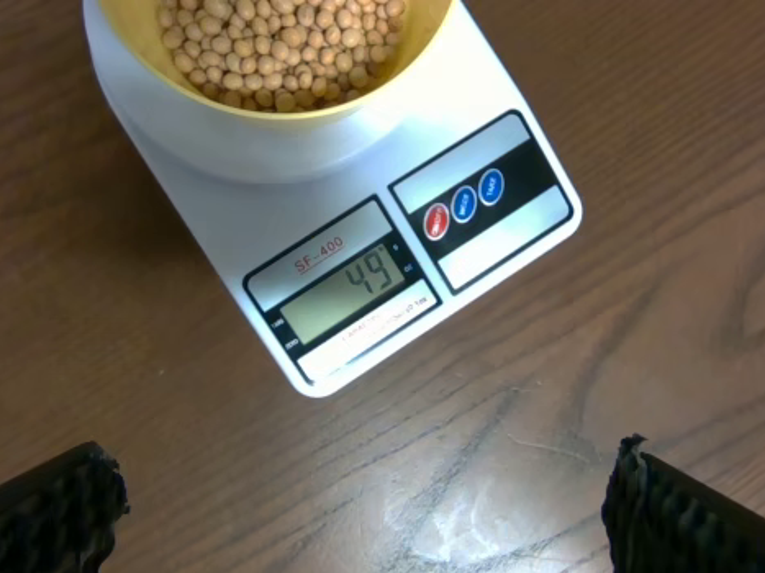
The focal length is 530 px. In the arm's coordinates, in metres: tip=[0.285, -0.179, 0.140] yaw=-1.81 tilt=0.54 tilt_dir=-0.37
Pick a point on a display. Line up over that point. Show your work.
Display: pixel (343, 293)
Spot straight below the gripper: (340, 393)
Gap right in the picture ~ 0.000 m
Gap up in the picture ~ 0.044 m
Picture right, in the arm's axes = (cos(yaw), sin(yaw)) = (cos(-1.81), sin(-1.81)) = (-0.237, -0.972)
Picture up, in the arm's axes = (-sin(yaw), cos(yaw)) = (0.972, -0.237)
Move = gap right * picture right + gap up * picture up = 0.000 * (-0.237, -0.972) + 0.044 * (0.972, -0.237) = (0.043, -0.010) m
Target = tip + move = (0.285, -0.179) + (0.043, -0.010) = (0.328, -0.189) m
Length of the move = sqrt(0.043**2 + (-0.010)**2) = 0.044 m
Lined up already (within 0.02 m)? 0.044 >= 0.02, so no
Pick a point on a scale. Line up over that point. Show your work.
Scale: pixel (366, 220)
Spot straight below the gripper: (340, 393)
Gap right in the picture ~ 0.009 m
Gap up in the picture ~ 0.075 m
Picture right, in the arm's axes = (cos(yaw), sin(yaw)) = (cos(-1.81), sin(-1.81)) = (-0.237, -0.972)
Picture up, in the arm's axes = (-sin(yaw), cos(yaw)) = (0.972, -0.237)
Move = gap right * picture right + gap up * picture up = 0.009 * (-0.237, -0.972) + 0.075 * (0.972, -0.237) = (0.071, -0.027) m
Target = tip + move = (0.285, -0.179) + (0.071, -0.027) = (0.356, -0.206) m
Length of the move = sqrt(0.071**2 + (-0.027)**2) = 0.076 m
Lined up already (within 0.02 m)? 0.076 >= 0.02, so no
